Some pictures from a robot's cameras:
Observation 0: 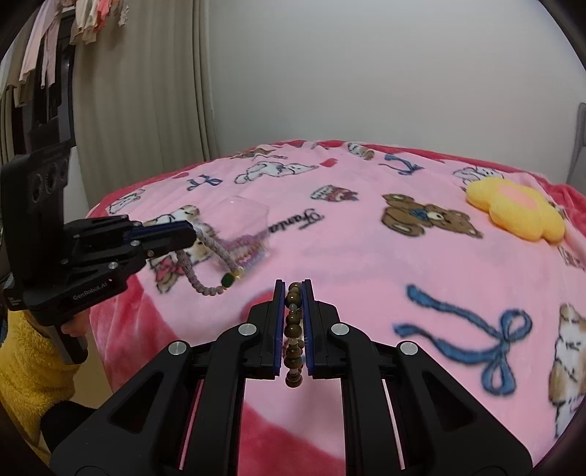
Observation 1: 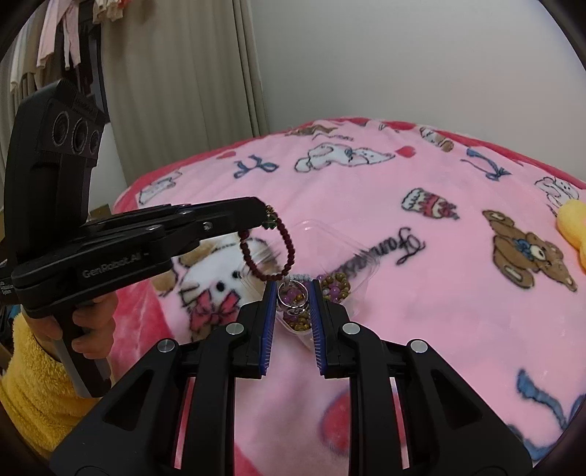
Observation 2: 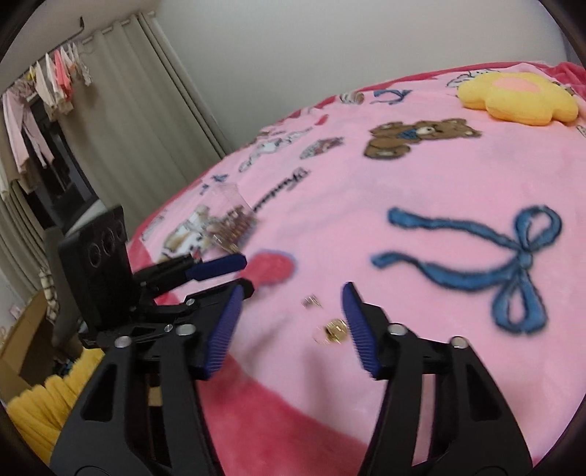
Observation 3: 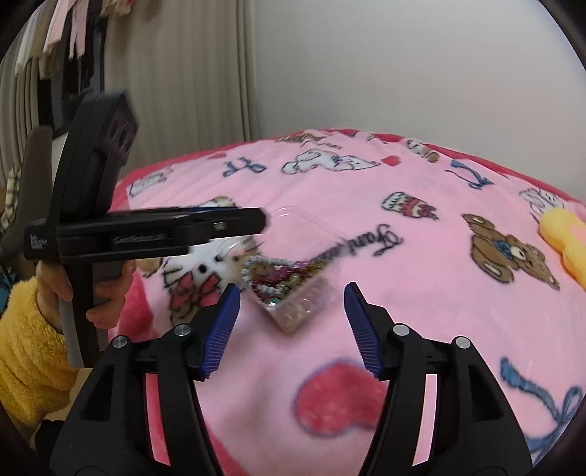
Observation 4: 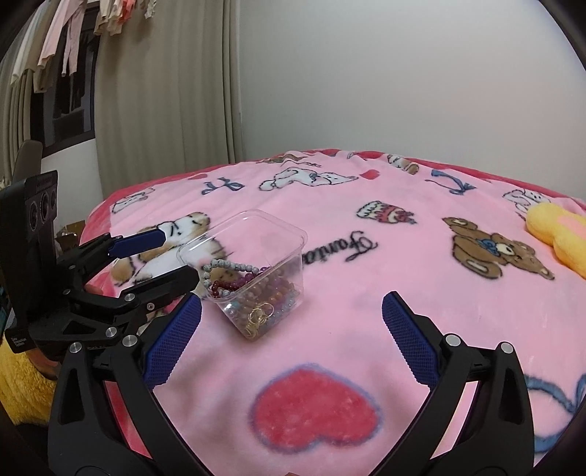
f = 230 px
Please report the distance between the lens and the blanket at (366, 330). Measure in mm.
Approximately 176 mm.
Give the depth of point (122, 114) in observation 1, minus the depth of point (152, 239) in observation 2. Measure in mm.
543 mm.
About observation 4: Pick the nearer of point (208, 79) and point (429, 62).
Point (429, 62).
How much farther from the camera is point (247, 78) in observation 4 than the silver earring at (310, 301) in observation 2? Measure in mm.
1577 mm.
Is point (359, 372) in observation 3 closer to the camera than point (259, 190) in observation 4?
Yes.
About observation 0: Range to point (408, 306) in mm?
Approximately 228 mm.
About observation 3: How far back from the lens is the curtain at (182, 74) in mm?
Approximately 1346 mm.
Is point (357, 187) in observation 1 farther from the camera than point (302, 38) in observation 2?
No.
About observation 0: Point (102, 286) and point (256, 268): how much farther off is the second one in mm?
Approximately 220 mm.
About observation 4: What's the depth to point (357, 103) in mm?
Approximately 1201 mm.
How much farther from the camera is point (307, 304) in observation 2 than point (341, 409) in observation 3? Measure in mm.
68 mm.
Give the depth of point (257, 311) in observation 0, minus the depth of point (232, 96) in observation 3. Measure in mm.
-1642 mm.
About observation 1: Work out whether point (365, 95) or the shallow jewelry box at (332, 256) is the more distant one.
Point (365, 95).
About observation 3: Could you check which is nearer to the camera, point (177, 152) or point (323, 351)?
Point (323, 351).
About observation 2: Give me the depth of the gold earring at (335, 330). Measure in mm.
Approximately 161 mm.
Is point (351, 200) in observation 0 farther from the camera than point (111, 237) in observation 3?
Yes.
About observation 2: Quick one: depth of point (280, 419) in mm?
Approximately 127 mm.
